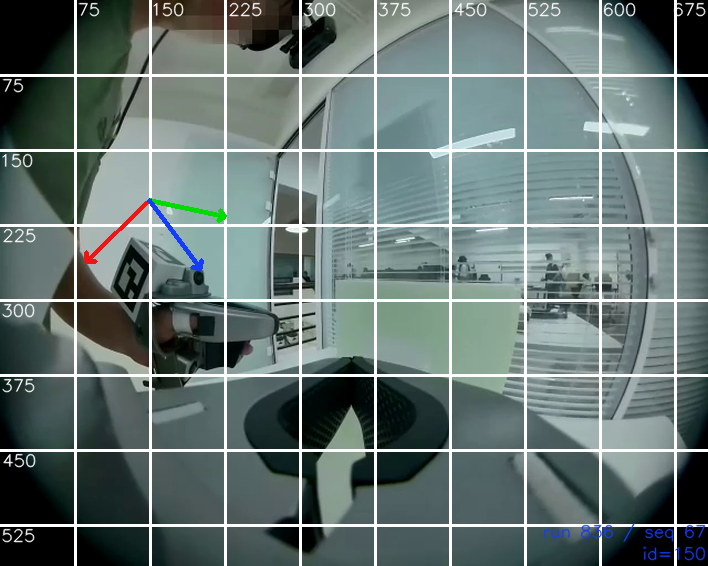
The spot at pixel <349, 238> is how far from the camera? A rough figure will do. 68 cm
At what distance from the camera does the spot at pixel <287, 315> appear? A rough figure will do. 191 cm
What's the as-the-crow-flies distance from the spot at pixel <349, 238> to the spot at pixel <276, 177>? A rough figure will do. 140 cm
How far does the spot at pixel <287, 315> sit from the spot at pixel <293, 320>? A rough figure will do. 10 cm
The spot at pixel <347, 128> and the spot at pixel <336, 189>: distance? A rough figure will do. 34 cm
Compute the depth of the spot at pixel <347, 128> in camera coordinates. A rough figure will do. 67 cm
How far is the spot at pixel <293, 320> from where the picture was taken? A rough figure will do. 192 cm
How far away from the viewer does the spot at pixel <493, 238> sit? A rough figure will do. 33 cm
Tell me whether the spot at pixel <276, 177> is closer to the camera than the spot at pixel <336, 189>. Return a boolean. false
